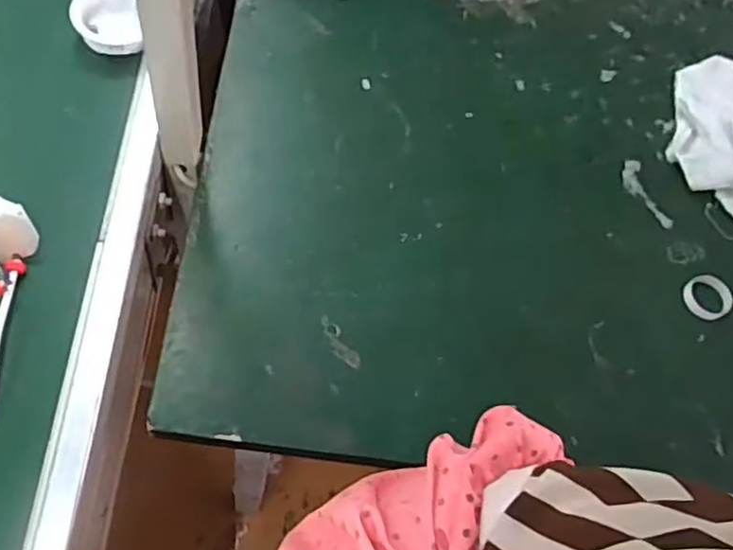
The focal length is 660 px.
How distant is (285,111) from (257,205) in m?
0.10

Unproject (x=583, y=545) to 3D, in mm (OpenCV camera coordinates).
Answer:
(93, 118, 289)

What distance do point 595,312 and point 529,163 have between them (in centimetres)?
15.2

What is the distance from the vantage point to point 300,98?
62.7 cm

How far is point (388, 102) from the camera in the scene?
0.64m

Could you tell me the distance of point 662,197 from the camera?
0.63 m

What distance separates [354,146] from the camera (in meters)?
0.61

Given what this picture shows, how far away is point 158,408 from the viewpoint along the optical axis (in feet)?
1.55

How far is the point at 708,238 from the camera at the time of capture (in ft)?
2.04

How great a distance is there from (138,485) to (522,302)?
29.97 inches

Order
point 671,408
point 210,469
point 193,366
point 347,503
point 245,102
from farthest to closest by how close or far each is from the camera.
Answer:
point 210,469
point 245,102
point 671,408
point 193,366
point 347,503

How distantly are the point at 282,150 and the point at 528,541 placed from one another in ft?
1.31

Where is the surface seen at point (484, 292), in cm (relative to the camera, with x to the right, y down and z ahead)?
(9.5, 1.6, 56.1)

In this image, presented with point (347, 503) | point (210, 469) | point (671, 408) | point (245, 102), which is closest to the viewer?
point (347, 503)

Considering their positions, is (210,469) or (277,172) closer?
(277,172)

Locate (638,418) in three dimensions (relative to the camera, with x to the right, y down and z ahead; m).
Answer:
(0.217, 0.118, 0.549)

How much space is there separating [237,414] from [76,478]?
0.12 meters

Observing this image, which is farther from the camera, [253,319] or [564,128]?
[564,128]

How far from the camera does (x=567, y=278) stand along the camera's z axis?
1.929 ft

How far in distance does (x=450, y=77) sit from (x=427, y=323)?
0.858 ft

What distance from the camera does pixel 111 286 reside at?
0.48 meters

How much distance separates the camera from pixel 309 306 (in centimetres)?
53.2
